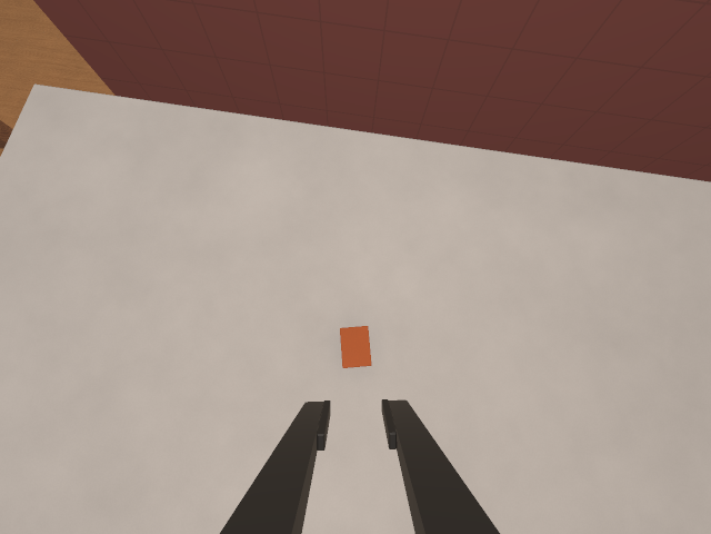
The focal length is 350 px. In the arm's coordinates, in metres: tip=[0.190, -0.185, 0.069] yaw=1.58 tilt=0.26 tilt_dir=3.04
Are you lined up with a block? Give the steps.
Block: pixel (356, 347)
Where the gripper would land: (351, 387)
Error right in the picture ≈ 0.003 m
Error up in the picture ≈ 0.025 m
Picture right, in the arm's axes = (cos(yaw), sin(yaw)) = (cos(1.58), sin(1.58)) = (-0.009, 1.000)
Picture up, in the arm's axes = (-sin(yaw), cos(yaw)) = (-1.000, -0.009)
Move = error right · picture right + error up · picture up = 0.003 · (-0.009, 1.000) + 0.025 · (-1.000, -0.009) = (-0.025, 0.003) m
Goal = tip + move = (0.190, -0.185) + (-0.025, 0.003) = (0.165, -0.182) m
Length of the move = √((-0.025)² + 0.003²) = 0.025 m
Lined up (within 0.02 m)? 0.025 ≥ 0.02, so no
